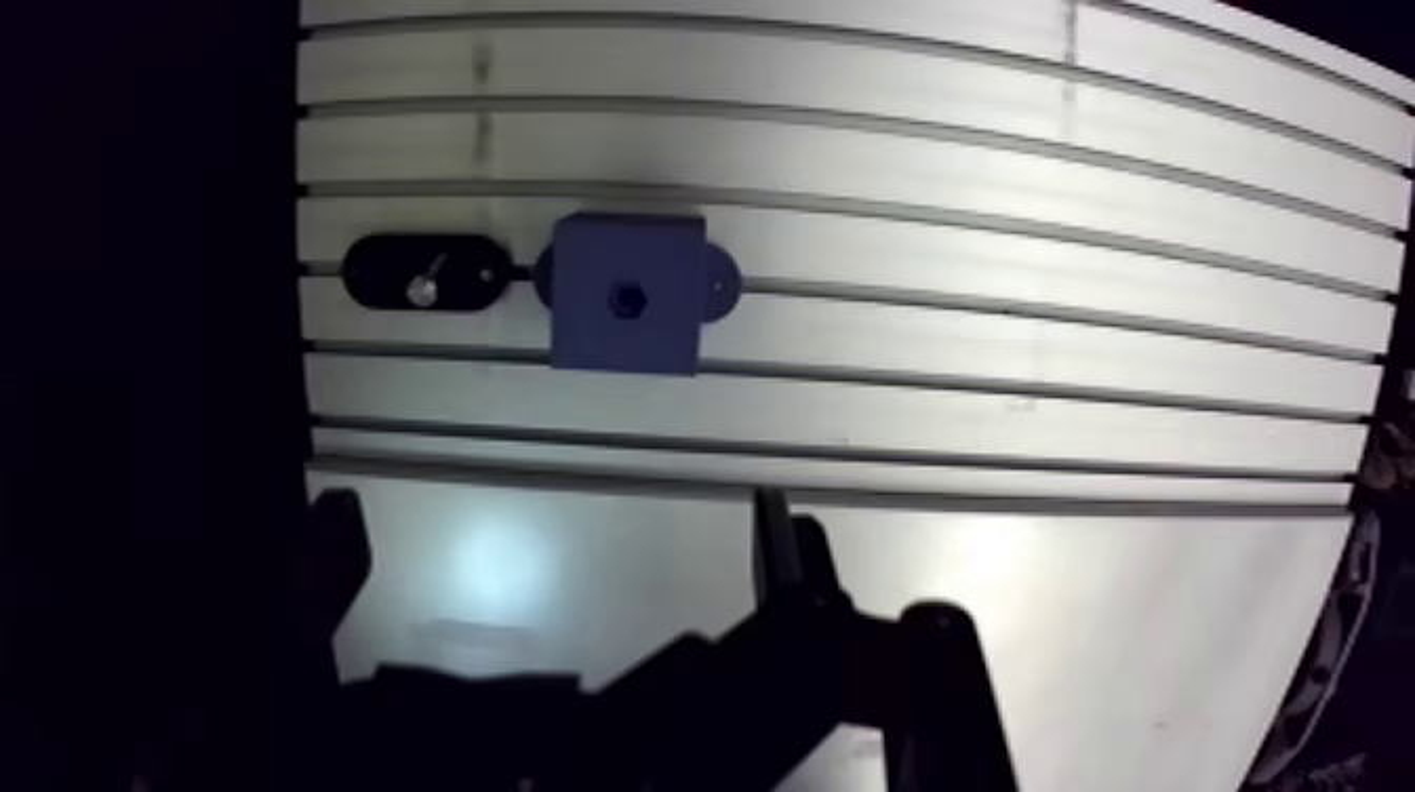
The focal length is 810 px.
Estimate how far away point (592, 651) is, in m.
0.53
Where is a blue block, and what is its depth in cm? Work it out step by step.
Position in the image: (630, 258)
Edges: (625, 372), (631, 216)
Apparent span = sqrt((631 - 625)^2 + (372 - 216)^2) = 156 px
Actual span ≈ 7.8 cm
Distance = focal length * actual span / apparent span = 810 * 7.8 / 156 = 40.5 cm
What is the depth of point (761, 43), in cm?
41.6
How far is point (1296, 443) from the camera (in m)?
0.49
